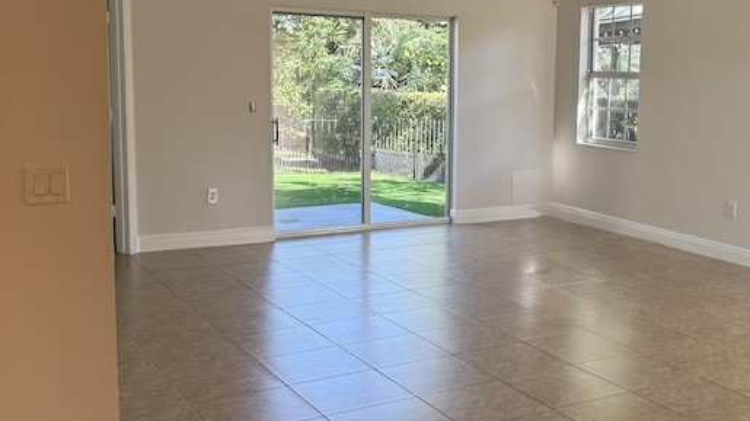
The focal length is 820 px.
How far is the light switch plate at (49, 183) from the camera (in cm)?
244.3
